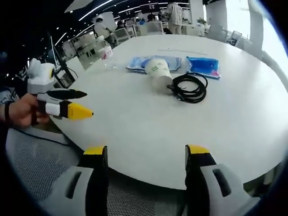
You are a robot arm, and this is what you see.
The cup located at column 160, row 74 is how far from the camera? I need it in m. 0.222m
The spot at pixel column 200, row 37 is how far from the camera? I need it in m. 0.661m
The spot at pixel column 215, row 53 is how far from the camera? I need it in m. 0.393m
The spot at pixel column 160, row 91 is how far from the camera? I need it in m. 0.255m
